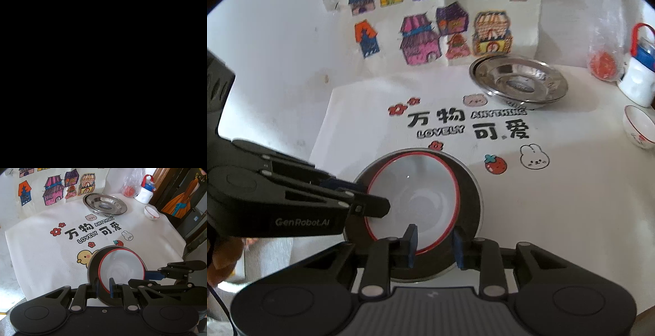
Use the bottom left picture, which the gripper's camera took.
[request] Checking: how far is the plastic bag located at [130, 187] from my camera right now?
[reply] 41.3 cm or so.
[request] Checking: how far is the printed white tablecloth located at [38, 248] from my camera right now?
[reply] 20.3 cm or so.
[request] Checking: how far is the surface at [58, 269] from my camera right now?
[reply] 19.7 cm or so.
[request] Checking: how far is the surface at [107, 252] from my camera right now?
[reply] 18.0 cm or so.
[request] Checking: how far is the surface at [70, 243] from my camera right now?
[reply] 23.7 cm or so.
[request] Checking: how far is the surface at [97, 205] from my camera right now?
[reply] 33.9 cm or so.
